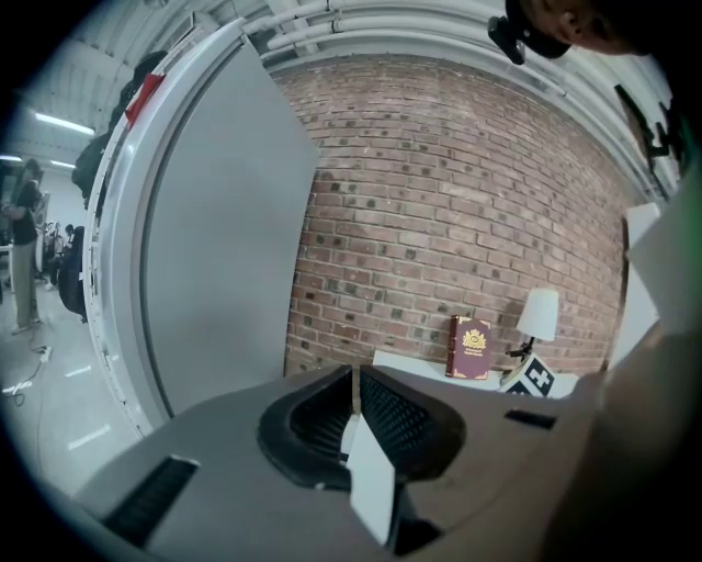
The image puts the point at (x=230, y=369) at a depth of thirty-six centimetres.
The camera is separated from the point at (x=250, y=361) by forty-four centimetres.
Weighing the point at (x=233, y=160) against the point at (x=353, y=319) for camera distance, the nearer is the point at (x=233, y=160).
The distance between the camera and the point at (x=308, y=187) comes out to fifty-seven centimetres.
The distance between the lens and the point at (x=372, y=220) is sixty-two centimetres.
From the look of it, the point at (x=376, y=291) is sixty-three centimetres from the camera.
